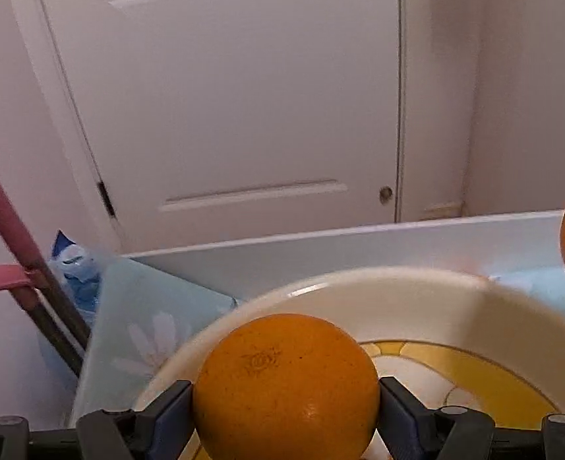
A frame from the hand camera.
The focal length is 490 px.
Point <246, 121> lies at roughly one hundred sixteen centimetres from the camera.
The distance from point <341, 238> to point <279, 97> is ninety-five centimetres.
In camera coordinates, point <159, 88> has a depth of one hundred nine centimetres.
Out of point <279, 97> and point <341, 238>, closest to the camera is point <341, 238>.
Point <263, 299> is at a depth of twenty-one centimetres.
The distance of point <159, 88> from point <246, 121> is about twenty-two centimetres.
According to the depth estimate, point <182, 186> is one hundred twenty-seven centimetres from the camera.
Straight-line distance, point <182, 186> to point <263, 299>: one hundred eleven centimetres.
